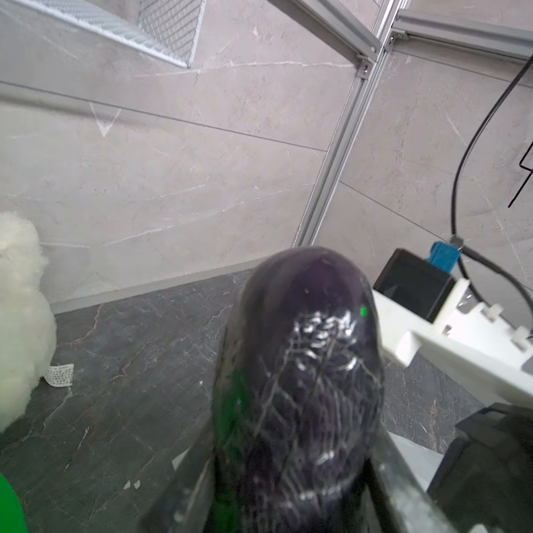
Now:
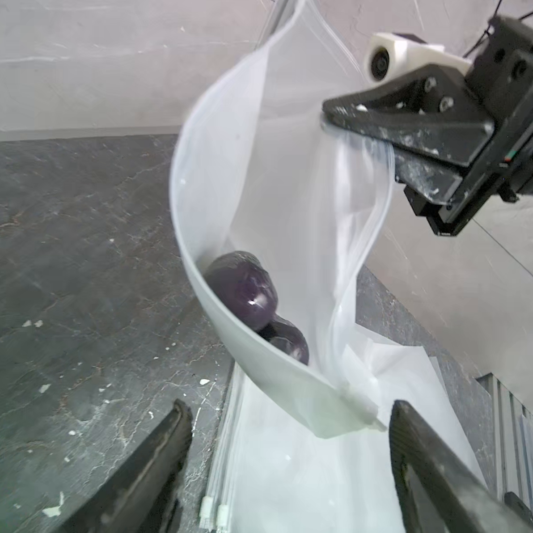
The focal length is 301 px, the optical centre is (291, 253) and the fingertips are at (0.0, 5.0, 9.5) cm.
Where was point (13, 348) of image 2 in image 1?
[113, 517]
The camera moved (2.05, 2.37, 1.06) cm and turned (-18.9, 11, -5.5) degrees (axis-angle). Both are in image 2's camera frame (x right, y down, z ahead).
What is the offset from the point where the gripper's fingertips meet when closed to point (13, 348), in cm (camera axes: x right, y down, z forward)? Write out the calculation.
Match in image 1: (113, 517)
Lens distortion: small
Corrected for the turn = (113, 517) rotated by (18.9, -11, 5.5) degrees = (52, 381)
Shift in x = 52 - 13 = 39 px
Pixels from centre = 52 - 291 = -239 px
Depth = (focal length * move right - pixels from centre * move ahead) / shift = (301 * 2.05 - (-239) * 1.06) / 39 = (617.05 - (-253.34)) / 39 = 870.39 / 39 = 22.3 cm
Right of the camera: about -20.6 cm
Down from the camera: about 6.7 cm
Offset = (right, down, depth) - fingertips = (-20.6, 6.7, 22.3) - (0.0, 5.0, 9.5) = (-20.6, 1.7, 12.8) cm
Between the fingers? no
